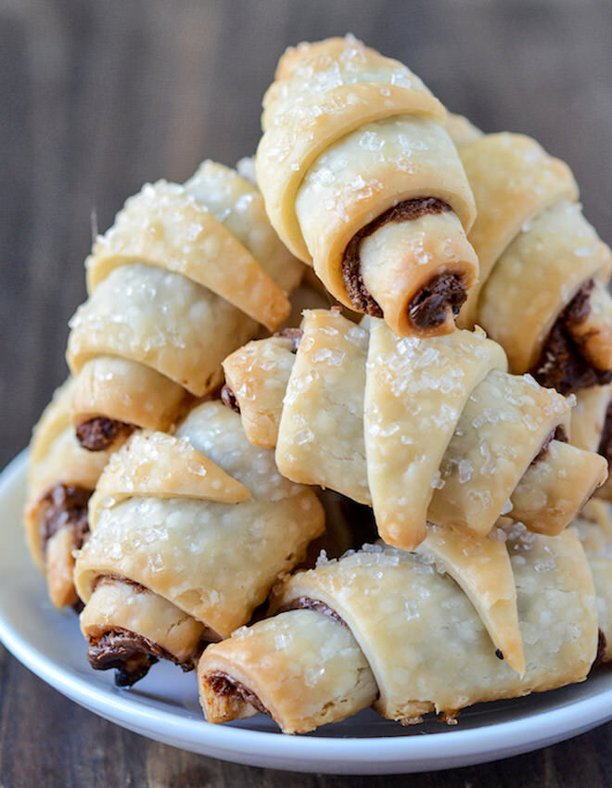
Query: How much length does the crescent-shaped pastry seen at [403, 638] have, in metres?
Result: 0.068m
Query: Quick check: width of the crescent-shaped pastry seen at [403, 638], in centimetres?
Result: 2.9cm
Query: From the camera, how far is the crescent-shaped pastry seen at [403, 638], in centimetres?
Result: 24.6cm
